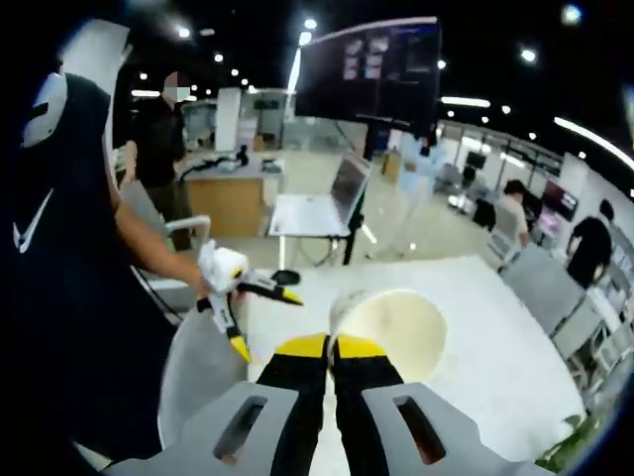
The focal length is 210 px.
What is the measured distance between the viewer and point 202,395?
28.9 cm

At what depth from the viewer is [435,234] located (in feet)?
10.093

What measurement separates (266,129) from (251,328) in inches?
235.26

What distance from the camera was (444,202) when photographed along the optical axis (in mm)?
4626

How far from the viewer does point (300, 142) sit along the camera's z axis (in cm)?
554.9

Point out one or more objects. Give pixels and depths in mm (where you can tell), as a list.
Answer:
- dark wall screen (376, 73): 428 mm
- white paper cup (391, 329)
- white table (515, 377)

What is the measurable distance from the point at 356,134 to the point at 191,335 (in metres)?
6.328

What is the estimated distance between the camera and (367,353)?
87 mm

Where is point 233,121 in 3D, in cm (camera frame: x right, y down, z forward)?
(-263.5, -335.6, 479.2)

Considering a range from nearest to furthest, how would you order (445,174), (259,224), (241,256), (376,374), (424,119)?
(376,374), (241,256), (424,119), (259,224), (445,174)

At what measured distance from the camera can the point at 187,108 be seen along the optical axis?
432.0cm

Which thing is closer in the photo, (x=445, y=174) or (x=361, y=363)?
(x=361, y=363)

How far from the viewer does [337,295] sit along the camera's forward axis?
0.663m

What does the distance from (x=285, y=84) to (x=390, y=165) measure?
3.616 metres

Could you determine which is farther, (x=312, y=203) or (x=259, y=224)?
(x=259, y=224)

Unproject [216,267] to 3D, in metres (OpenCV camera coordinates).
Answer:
(-0.170, 0.040, 0.291)

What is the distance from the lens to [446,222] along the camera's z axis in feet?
11.803

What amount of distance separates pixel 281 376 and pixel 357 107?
0.649m
